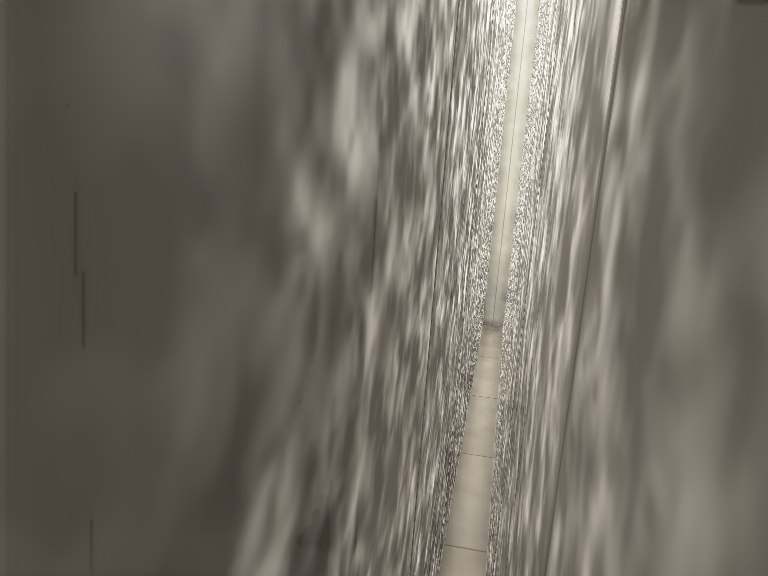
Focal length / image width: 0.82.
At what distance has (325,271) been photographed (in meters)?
0.227

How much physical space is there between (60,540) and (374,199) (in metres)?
0.219

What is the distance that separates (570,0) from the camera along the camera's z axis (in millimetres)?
630

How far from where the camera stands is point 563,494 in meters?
0.288

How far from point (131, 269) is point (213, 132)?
38 millimetres

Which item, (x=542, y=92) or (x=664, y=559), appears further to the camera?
(x=542, y=92)

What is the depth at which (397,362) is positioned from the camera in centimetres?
42.5

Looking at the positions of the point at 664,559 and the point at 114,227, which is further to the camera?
the point at 664,559

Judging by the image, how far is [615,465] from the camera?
0.606 ft

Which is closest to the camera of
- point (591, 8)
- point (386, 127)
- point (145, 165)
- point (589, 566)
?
point (145, 165)

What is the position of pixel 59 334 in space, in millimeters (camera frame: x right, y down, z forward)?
(-47, 7, 92)

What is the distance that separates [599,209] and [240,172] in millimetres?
179

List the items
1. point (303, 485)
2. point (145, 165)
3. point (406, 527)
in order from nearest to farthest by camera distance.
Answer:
point (145, 165) → point (303, 485) → point (406, 527)

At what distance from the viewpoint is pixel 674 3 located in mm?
174

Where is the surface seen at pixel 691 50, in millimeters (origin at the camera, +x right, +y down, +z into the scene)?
(73, -56, 151)

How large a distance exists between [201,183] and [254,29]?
4.2 centimetres

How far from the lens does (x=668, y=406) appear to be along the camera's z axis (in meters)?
0.137

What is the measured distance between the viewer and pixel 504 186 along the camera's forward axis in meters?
3.037

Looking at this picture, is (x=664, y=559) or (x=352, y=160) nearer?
(x=664, y=559)

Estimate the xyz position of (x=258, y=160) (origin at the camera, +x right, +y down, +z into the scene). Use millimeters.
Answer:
(-31, -31, 156)

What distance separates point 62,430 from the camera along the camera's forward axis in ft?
0.310

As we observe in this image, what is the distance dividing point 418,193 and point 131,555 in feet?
1.138

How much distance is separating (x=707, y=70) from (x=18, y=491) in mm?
149
